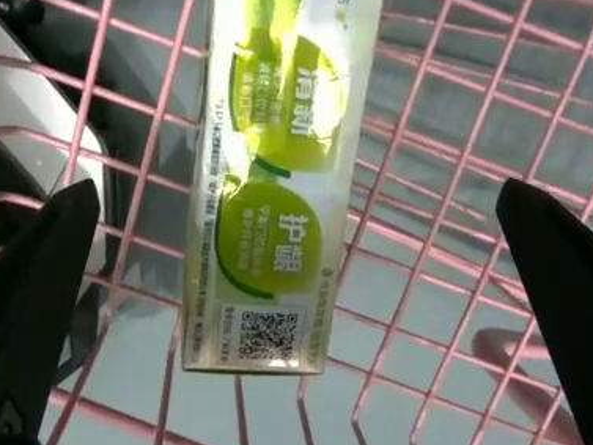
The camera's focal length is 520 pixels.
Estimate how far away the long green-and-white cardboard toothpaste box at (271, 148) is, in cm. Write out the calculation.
Actual span ≈ 4.4 cm
Edges: (199, 142), (354, 156)
Apparent span = √((354 − 199)² + (156 − 142)²) = 156 px
Depth = focal length × actual span / apparent span = 520 × 4.4 / 156 = 14.7 cm
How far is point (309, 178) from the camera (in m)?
0.144
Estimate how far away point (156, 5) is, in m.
0.761
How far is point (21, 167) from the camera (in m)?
0.578
